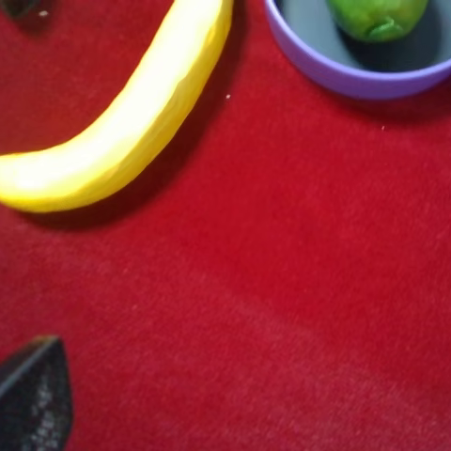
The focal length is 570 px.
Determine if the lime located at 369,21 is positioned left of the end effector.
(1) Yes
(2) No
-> (2) No
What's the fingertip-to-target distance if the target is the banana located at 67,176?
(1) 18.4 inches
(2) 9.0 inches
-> (2) 9.0 inches
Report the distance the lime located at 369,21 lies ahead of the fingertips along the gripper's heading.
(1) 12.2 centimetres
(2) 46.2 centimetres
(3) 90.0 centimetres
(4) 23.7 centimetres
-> (4) 23.7 centimetres
